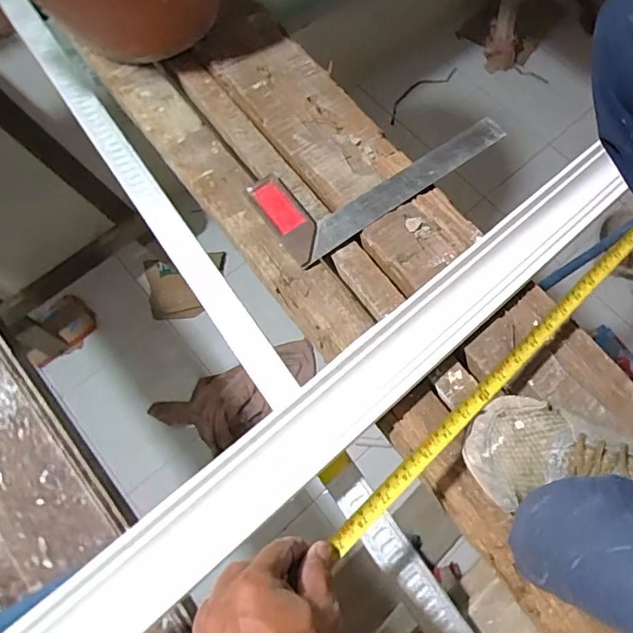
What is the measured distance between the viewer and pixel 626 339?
1.616 meters

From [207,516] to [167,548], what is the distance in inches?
1.43

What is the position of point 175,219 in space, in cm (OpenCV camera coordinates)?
(-15.4, -11.6, 61.2)

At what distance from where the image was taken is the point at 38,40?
76.9cm

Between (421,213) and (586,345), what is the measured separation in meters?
0.232

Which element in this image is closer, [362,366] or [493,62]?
[362,366]

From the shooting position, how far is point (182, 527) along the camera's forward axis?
17.68 inches

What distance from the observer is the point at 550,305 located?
19.61 inches

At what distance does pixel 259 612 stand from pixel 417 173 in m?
0.448

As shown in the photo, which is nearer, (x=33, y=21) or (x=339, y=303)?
(x=339, y=303)

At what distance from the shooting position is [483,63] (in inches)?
76.53

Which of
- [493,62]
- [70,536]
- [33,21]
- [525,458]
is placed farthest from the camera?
[493,62]

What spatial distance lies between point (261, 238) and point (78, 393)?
1.401 metres

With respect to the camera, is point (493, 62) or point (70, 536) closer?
point (70, 536)

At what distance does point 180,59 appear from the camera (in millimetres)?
669

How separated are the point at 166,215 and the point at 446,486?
433 millimetres

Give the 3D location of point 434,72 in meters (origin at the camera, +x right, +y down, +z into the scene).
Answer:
(0.503, -1.028, 1.967)

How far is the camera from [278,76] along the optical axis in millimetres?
637

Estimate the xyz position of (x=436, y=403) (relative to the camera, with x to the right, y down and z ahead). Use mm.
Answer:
(124, 85, 490)

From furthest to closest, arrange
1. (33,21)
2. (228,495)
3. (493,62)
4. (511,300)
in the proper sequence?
1. (493,62)
2. (33,21)
3. (511,300)
4. (228,495)

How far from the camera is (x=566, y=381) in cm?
46.6

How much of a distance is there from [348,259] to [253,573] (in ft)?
1.041

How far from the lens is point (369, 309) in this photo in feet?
1.754
